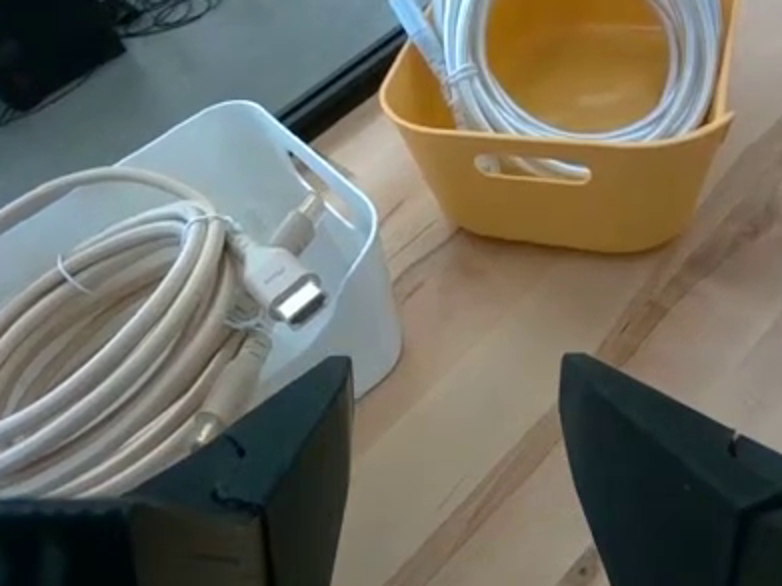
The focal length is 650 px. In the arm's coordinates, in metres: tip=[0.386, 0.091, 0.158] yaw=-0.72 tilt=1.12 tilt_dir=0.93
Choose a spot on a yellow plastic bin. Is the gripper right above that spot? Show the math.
Yellow plastic bin: pixel (577, 41)
Spot straight below the gripper: below the image
Error right in the image ≈ 0.083 m
Error up in the image ≈ 0.313 m
Image right, in the arm's axes = (cos(yaw), sin(yaw)) = (cos(-0.72), sin(-0.72)) = (0.752, -0.659)
Image up, in the arm's axes = (-sin(yaw), cos(yaw)) = (0.659, 0.752)
Move = error right × image right + error up × image up = 0.083 × (0.752, -0.659) + 0.313 × (0.659, 0.752) = (0.269, 0.181) m
New position = tip + move = (0.386, 0.091) + (0.269, 0.181) = (0.655, 0.272) m
Length of the move = √(0.269² + 0.181²) = 0.324 m
Lined up (within 0.02 m)? 0.324 ≥ 0.02, so no
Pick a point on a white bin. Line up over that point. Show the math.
White bin: pixel (225, 151)
Spot straight below the gripper: below the image
Error right in the image ≈ -0.108 m
Error up in the image ≈ 0.196 m
Image right, in the arm's axes = (cos(yaw), sin(yaw)) = (cos(-0.72), sin(-0.72)) = (0.752, -0.659)
Image up, in the arm's axes = (-sin(yaw), cos(yaw)) = (0.659, 0.752)
Move = error right × image right + error up × image up = -0.108 × (0.752, -0.659) + 0.196 × (0.659, 0.752) = (0.048, 0.219) m
New position = tip + move = (0.386, 0.091) + (0.048, 0.219) = (0.434, 0.310) m
Length of the move = √(0.048² + 0.219²) = 0.224 m
Lined up before moving (within 0.02 m)? 0.224 ≥ 0.02, so no
